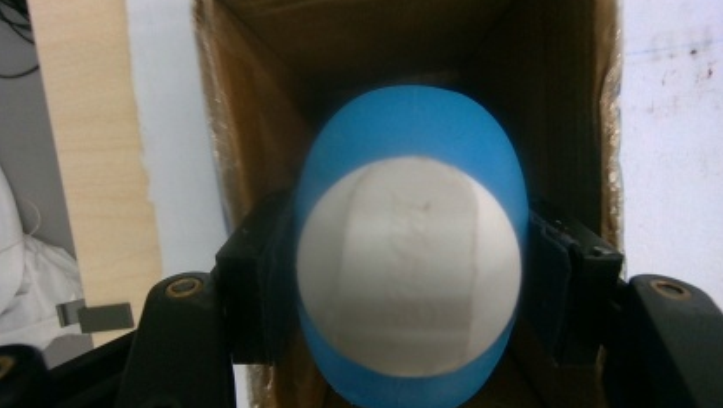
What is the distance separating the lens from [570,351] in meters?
0.074

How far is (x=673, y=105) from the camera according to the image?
239 mm

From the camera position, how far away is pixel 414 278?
0.221 feet

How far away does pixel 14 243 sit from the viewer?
36.87 inches

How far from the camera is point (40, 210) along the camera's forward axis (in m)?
0.962

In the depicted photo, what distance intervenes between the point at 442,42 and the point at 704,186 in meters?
0.208

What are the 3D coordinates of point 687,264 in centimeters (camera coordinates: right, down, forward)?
(21.8, 4.1, 24.8)

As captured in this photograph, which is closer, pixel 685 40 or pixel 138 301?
pixel 685 40

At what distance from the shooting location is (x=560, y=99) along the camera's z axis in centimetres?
11.7

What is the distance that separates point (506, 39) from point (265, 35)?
98mm

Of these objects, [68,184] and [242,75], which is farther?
[68,184]

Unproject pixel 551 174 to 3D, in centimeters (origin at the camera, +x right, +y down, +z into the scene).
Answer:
(6.4, -1.0, 12.7)

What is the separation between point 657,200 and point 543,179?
17.1 centimetres

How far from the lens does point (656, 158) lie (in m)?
0.243

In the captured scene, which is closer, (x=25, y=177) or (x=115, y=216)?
(x=115, y=216)

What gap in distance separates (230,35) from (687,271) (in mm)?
307

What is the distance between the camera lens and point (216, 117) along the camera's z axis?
96 millimetres
